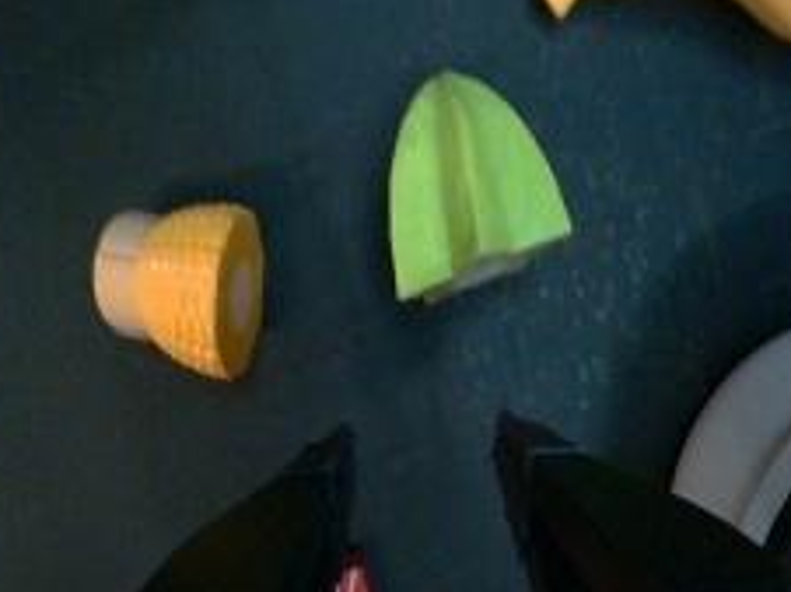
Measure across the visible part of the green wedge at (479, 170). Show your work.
Real span ~ 4.4 cm
Edges: (388, 204), (540, 149)
Apparent span = sqrt((540 - 388)**2 + (204 - 149)**2) = 162 px
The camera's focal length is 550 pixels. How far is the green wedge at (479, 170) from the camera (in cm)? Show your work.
Depth = focal length * real span / apparent span = 550 * 4.4 / 162 = 14.9 cm
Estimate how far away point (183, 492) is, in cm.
19.6
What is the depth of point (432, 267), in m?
0.151
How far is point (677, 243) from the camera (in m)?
0.188
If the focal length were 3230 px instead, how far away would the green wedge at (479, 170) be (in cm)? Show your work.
Depth = focal length * real span / apparent span = 3230 * 4.4 / 162 = 87.7 cm
